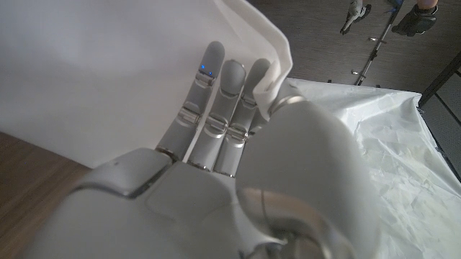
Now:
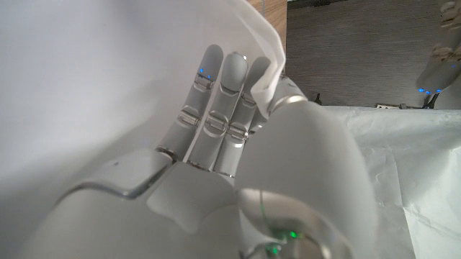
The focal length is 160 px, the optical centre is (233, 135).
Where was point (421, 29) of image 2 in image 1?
[357, 24]
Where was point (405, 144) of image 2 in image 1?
[322, 105]
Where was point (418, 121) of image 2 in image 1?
[334, 92]
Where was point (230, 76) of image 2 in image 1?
moved
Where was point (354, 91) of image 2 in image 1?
[306, 72]
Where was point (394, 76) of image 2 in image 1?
[335, 63]
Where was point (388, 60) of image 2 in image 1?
[333, 48]
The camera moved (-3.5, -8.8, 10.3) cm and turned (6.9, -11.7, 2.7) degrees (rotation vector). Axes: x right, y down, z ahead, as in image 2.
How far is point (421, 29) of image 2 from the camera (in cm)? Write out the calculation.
In image 1: (357, 24)
Lens distortion: small, but non-square pixels can throw off triangulation
Depth by eye ≈ 118.4 cm
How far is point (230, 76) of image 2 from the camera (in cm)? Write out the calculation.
In image 1: it moved, so can't triangulate
Depth by eye ≈ 11.0 cm
